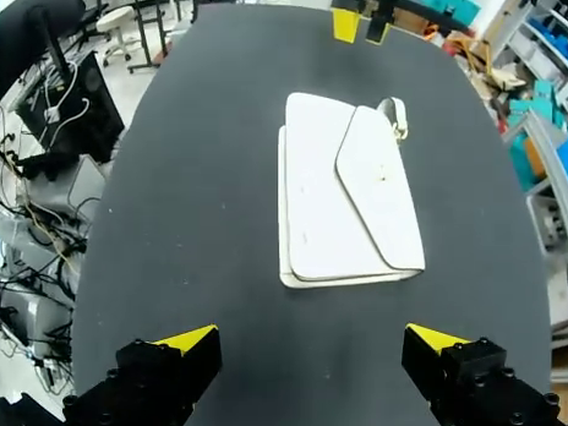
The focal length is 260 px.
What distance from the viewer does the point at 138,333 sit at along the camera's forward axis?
0.20m

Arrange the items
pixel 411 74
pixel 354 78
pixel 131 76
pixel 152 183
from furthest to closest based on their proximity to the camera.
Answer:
1. pixel 131 76
2. pixel 411 74
3. pixel 354 78
4. pixel 152 183

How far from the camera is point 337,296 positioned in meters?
0.24

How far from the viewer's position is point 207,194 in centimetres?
27.5

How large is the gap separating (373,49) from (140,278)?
0.59 meters

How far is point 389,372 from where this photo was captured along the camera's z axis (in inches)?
8.24

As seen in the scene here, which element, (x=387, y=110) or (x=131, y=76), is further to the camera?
(x=131, y=76)

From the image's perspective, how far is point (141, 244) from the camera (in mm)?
244

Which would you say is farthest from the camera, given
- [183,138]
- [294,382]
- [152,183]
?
[183,138]

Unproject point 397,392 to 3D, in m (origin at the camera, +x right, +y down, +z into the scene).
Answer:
(0.112, 0.183, 0.200)

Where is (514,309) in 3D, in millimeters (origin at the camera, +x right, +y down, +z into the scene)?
(334, 135, 246)

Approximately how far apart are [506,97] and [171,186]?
9.279ft

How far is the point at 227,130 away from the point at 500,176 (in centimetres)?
46.8

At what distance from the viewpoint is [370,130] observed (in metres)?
0.26

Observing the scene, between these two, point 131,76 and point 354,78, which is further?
point 131,76

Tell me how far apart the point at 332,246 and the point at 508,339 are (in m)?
0.31

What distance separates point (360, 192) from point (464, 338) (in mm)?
220

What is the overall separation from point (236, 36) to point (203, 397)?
58.4cm

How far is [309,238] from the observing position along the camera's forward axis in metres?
0.21

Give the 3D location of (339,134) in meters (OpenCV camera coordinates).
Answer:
(0.057, -0.083, 0.258)

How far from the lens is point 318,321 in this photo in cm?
22.9

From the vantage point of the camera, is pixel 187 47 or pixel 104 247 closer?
pixel 104 247

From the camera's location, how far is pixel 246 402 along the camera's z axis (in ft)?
0.62
